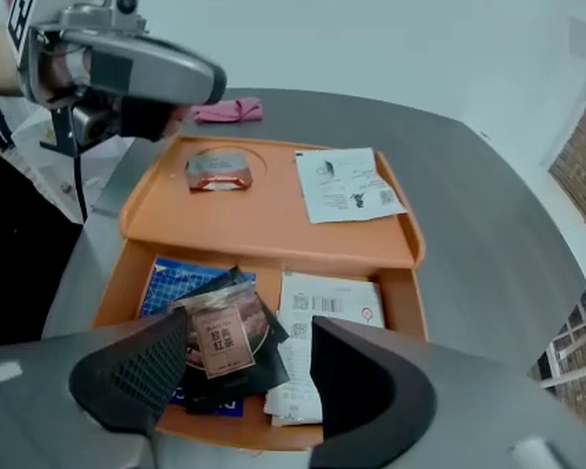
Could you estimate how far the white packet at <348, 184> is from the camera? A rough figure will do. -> roughly 18 centimetres
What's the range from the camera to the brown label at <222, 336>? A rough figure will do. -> roughly 15 centimetres
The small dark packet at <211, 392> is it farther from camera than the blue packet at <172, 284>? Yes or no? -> no
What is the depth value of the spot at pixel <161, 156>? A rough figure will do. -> roughly 17 centimetres
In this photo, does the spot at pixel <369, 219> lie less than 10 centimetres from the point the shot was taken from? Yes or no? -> no
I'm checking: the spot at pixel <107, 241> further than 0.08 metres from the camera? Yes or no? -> yes
